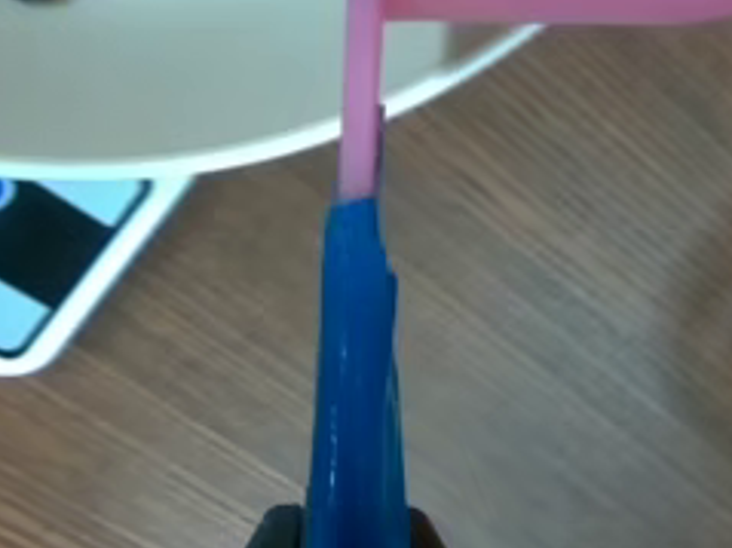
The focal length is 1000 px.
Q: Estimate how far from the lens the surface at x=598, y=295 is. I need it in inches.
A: 10.0 in
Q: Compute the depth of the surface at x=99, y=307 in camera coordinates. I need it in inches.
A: 9.1 in
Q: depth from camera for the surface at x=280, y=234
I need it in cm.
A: 23.2 cm
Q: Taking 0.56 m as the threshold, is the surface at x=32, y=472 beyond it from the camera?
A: no
